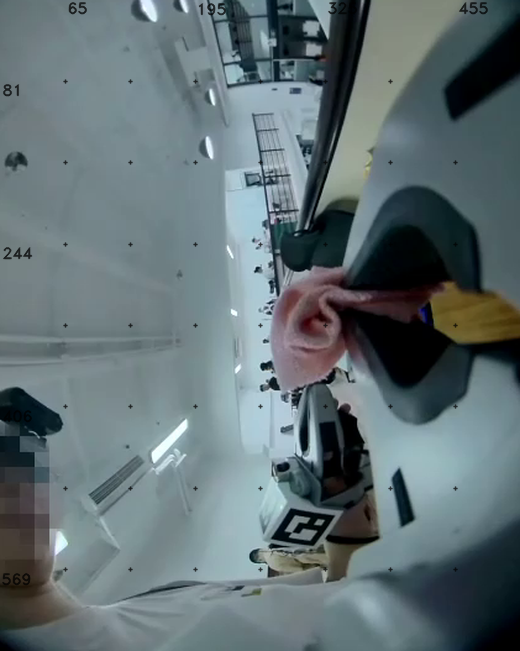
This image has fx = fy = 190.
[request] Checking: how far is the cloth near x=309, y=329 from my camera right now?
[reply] 0.10 m.
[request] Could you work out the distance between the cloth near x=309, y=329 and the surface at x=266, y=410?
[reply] 5.41 m.
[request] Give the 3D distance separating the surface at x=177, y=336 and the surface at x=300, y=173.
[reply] 5.26 m.
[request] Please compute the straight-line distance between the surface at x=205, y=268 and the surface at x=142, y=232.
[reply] 1.53 m.
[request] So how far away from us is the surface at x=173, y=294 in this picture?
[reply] 3.92 m.
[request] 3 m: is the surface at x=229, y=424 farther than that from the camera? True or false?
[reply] True.
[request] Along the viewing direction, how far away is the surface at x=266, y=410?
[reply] 4.98 m.
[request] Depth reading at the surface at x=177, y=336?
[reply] 4.03 m.
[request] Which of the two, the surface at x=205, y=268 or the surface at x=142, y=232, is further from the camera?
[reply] The surface at x=205, y=268.
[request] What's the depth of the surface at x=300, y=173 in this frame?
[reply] 3.99 m.
